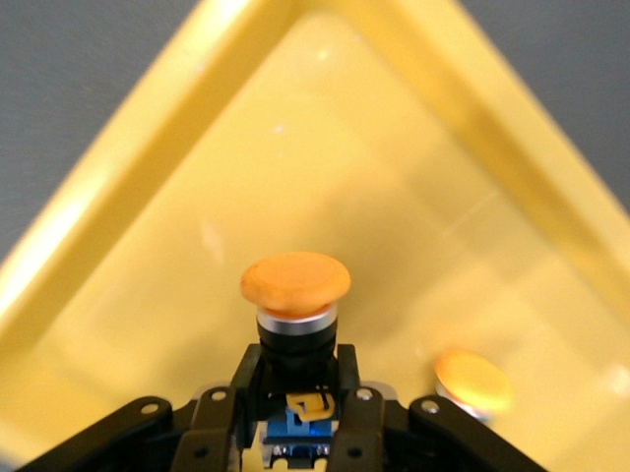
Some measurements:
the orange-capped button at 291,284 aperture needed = 1.5 inches.
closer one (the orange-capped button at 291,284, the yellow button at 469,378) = The orange-capped button.
